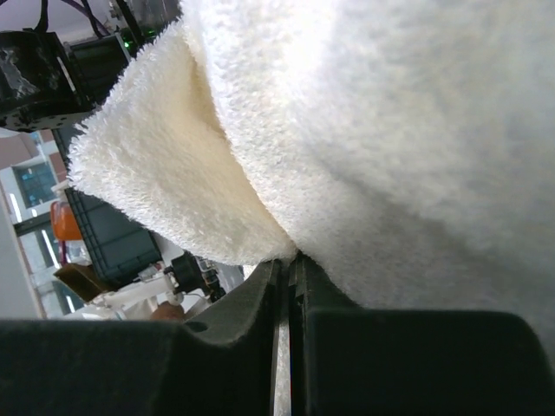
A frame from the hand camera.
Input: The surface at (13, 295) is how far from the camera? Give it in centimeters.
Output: The camera is 231.7 cm from the surface at (13, 295).
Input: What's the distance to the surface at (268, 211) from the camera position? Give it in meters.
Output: Roughly 0.126 m from the viewpoint.
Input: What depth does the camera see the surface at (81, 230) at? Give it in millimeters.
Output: It's roughly 2223 mm from the lens.
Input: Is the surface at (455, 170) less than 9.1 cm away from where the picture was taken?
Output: Yes.
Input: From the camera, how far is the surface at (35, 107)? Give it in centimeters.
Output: Depth: 35.7 cm.
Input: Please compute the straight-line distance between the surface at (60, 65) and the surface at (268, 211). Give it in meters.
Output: Looks like 0.347 m.
